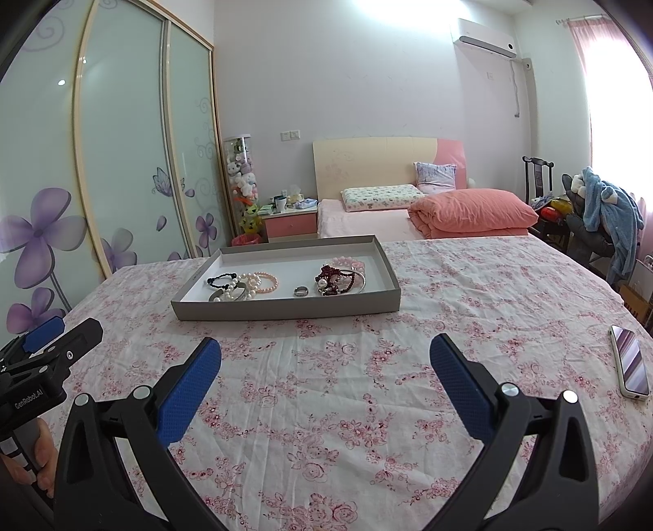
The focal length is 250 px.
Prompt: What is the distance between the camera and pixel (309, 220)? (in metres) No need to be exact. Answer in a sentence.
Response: The camera sees pixel (309, 220) at a depth of 2.06 metres.

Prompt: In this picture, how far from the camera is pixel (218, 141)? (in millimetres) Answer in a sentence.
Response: Relative to the camera, pixel (218, 141) sits at a depth of 2029 millimetres.

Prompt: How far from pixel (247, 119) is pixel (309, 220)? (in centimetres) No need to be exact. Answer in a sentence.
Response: Measured in 3D, the distance from pixel (309, 220) to pixel (247, 119) is 117 centimetres.

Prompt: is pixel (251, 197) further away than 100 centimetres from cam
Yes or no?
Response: Yes

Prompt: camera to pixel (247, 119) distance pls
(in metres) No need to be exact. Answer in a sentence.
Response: The z-distance from the camera to pixel (247, 119) is 2.00 metres.

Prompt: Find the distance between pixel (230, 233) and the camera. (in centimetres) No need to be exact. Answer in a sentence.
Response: From the lens, pixel (230, 233) is about 235 centimetres away.

